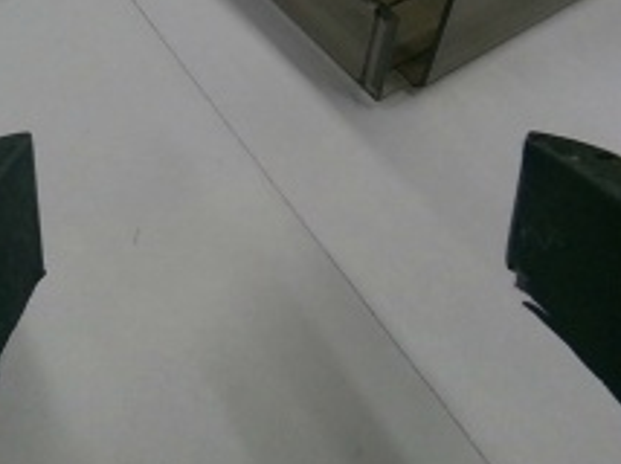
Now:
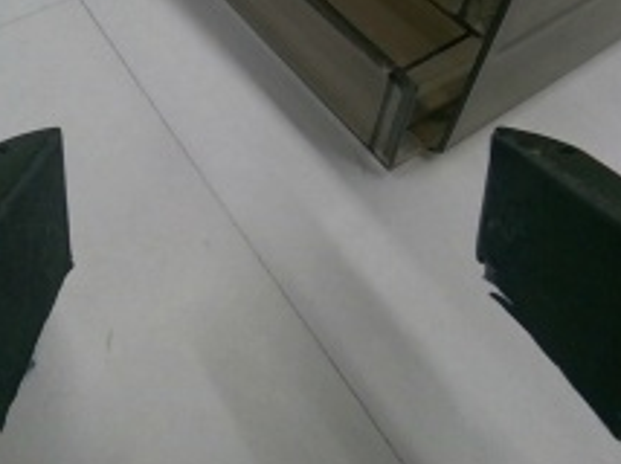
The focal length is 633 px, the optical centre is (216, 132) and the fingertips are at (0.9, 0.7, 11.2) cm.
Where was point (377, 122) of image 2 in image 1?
[366, 57]
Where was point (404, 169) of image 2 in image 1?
[391, 102]
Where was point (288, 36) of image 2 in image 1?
out of view
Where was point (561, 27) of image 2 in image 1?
out of view
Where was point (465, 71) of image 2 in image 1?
[439, 10]
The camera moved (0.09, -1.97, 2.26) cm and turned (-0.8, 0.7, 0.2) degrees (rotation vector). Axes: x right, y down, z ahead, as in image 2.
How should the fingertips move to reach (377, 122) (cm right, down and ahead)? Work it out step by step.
In image 1: (366, 57)
Lens distortion: small
With the camera's turn undone = (366, 57) rotated by (0.8, -0.7, -0.2) degrees = (358, 48)
Parallax in y = 48 − 122 = -74 px
Pixels from centre = 48 − 132 = -84 px
Depth = (focal length × move down − pixels from centre × move ahead) ÷ parallax = (633 × (-1.97) − (-84) × 2.26) ÷ (-74) = (-1247.01 − (-189.84)) ÷ (-74) = -1057.17 ÷ (-74) = 14.3 cm
Right of the camera = (x − centre x) × depth ÷ focal length = (377 − 216) × 14.3 ÷ 633 = 3.6 cm
Down from the camera = (y − centre y) × depth ÷ focal length = (122 − 132) × 14.3 ÷ 633 = -0.2 cm
From the fingertips = (right, down, depth) − fingertips = (3.6, -0.2, 14.3) − (0.9, 0.7, 11.2) = (2.7, -0.9, 3.1) cm
If I closed now, would that point be between the fingertips? no
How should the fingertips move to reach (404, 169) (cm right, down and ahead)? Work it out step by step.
In image 1: (391, 102)
Lens distortion: small
With the camera's turn undone = (391, 102) rotated by (0.8, -0.7, -0.2) degrees = (383, 93)
Parallax in y = 93 − 169 = -76 px
Pixels from centre = 93 − 132 = -39 px
Depth = (focal length × move down − pixels from centre × move ahead) ÷ parallax = (633 × (-1.97) − (-39) × 2.26) ÷ (-76) = (-1247.01 − (-88.14)) ÷ (-76) = -1158.87 ÷ (-76) = 15.2 cm
Right of the camera = (x − centre x) × depth ÷ focal length = (404 − 216) × 15.2 ÷ 633 = 4.5 cm
Down from the camera = (y − centre y) × depth ÷ focal length = (169 − 132) × 15.2 ÷ 633 = 0.9 cm
From the fingertips = (right, down, depth) − fingertips = (4.5, 0.9, 15.2) − (0.9, 0.7, 11.2) = (3.6, 0.2, 4.0) cm
If I closed now, would that point be between the fingertips? no
